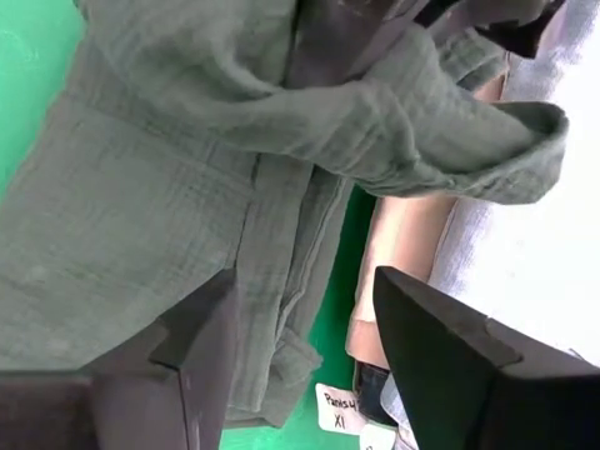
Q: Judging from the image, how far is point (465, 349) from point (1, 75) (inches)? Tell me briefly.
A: Roughly 9.5 inches.
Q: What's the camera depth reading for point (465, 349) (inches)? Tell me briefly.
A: 2.6 inches.
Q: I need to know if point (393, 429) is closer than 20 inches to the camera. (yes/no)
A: Yes
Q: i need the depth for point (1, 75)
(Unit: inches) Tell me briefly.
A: 7.6 inches.
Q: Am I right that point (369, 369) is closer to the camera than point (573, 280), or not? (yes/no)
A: No
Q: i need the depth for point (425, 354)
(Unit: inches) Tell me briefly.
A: Roughly 3.1 inches from the viewpoint.
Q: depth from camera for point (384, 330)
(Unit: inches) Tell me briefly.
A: About 3.9 inches from the camera.
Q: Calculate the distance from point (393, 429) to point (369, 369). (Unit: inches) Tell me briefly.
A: About 1.8 inches, straight-line.
